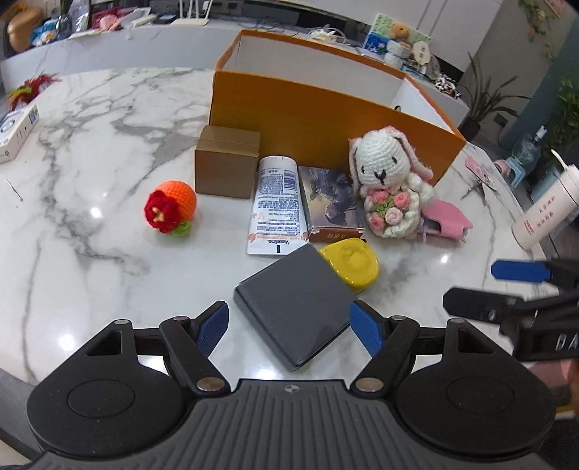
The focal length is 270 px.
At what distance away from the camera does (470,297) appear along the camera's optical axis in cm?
12.3

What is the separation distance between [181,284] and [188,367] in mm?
153

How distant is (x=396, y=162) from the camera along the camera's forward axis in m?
0.234

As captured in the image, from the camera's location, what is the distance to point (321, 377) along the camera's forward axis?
0.628 feet

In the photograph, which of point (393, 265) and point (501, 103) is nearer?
point (393, 265)

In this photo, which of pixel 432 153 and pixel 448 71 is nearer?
pixel 432 153

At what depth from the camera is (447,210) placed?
31.9 centimetres

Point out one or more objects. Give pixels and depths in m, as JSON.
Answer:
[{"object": "bunny", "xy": [389, 181], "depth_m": 0.243}, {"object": "grey box", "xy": [297, 313], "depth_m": 0.185}, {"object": "orange bin", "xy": [326, 119], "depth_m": 0.247}]

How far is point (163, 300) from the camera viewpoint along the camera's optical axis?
0.196m

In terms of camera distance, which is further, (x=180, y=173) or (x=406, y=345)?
(x=180, y=173)

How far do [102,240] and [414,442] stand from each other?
26.3cm

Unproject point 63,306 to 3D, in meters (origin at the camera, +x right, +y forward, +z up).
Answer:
(-0.192, 0.163, -0.054)

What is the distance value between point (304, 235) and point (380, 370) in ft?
0.619

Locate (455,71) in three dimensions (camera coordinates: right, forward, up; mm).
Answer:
(1152, 1349, 1193)

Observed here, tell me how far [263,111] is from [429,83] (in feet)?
5.434

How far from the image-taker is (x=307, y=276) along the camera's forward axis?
20.3 centimetres

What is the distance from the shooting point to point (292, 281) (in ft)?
0.650

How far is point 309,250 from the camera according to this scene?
217 mm
